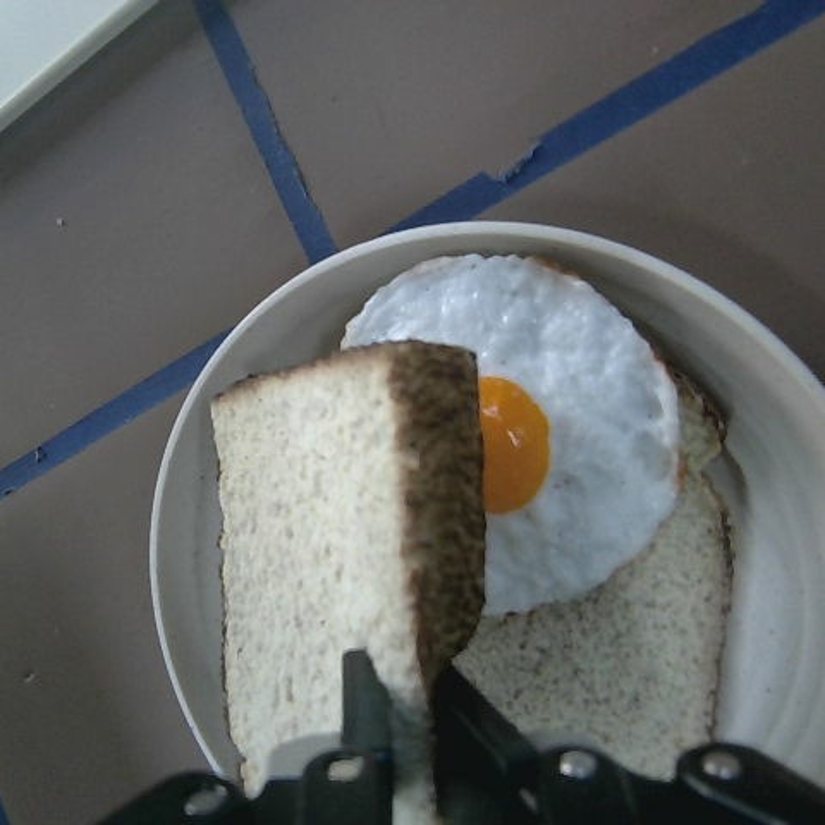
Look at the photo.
Tell me the horizontal and vertical moves to align the end effector with the fried egg. Measure in cm. Answer in JSON. Use signs: + is left and up.
Answer:
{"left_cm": -3.6, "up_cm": 5.4}
For the fingers to point straight at the bread, how much horizontal and vertical travel is needed (cm)? Answer in JSON. Positive means left and up.
Answer:
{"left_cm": 1.5, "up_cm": 2.4}
How far forward must the end effector still travel before its fingertips draw even with the fried egg (cm)? Answer in JSON.
Answer:
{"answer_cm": 3.4}
